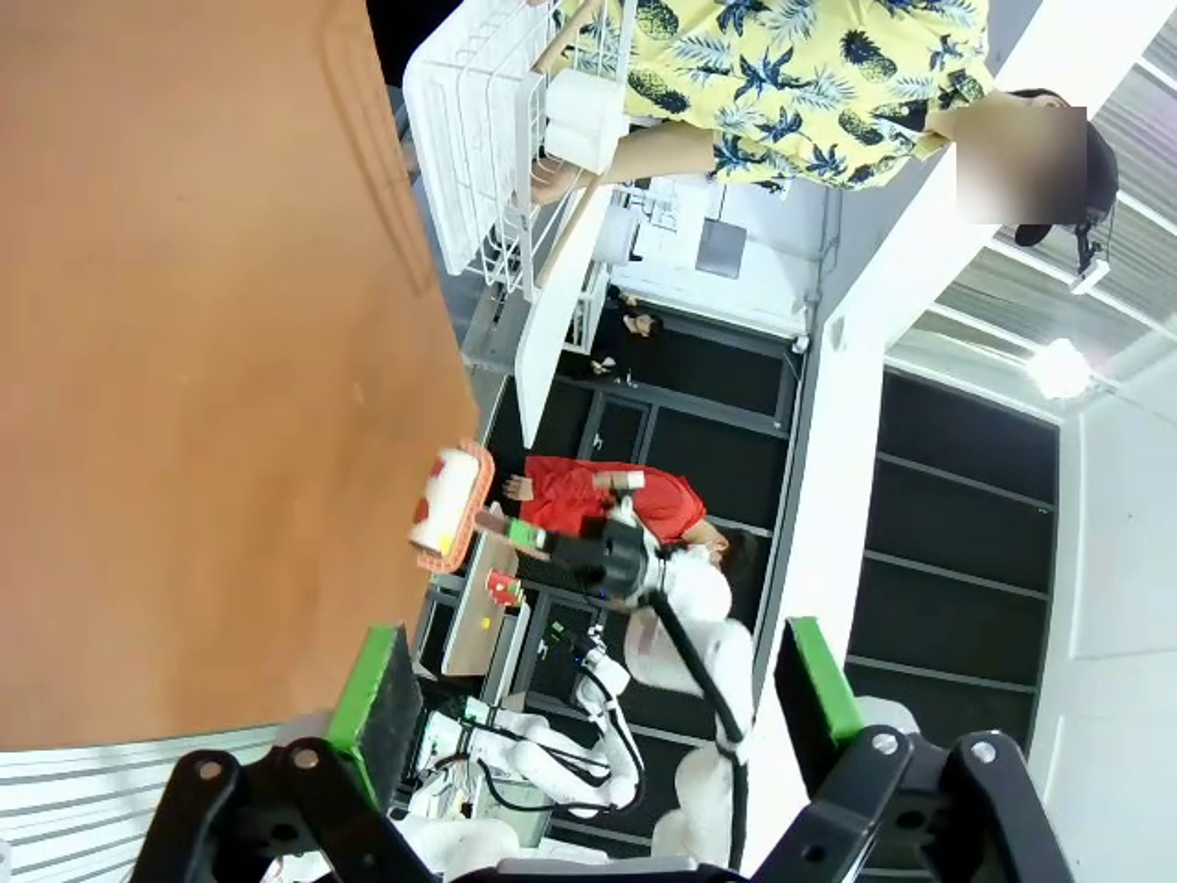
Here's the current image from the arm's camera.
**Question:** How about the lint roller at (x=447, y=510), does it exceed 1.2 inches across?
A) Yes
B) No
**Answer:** A

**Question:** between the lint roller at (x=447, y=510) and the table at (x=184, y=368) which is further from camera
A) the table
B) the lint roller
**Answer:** B

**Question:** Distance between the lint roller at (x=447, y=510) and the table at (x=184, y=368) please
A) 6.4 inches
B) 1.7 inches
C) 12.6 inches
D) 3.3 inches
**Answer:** C

